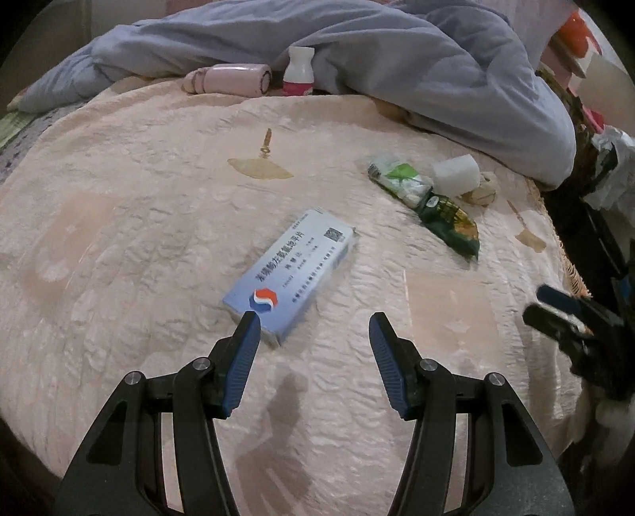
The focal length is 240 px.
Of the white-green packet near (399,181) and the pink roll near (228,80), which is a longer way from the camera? pink roll
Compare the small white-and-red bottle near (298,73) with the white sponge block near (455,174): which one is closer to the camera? white sponge block
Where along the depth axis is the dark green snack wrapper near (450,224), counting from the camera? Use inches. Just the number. 9.0
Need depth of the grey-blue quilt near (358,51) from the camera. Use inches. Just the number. 10.2
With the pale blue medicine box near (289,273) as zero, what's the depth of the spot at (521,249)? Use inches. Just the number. 3.1
